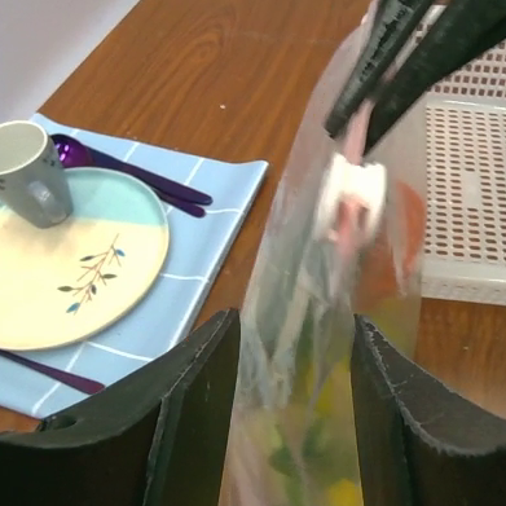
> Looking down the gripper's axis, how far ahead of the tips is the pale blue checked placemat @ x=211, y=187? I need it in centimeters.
32.2
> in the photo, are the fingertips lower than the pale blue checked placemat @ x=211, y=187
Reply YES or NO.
YES
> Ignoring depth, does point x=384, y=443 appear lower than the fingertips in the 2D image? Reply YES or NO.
YES
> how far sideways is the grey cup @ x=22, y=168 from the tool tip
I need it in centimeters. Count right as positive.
-24.5
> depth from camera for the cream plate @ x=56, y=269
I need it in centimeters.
46.9
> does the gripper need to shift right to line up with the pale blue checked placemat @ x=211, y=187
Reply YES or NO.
NO
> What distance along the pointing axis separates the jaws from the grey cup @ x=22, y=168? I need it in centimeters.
25.2
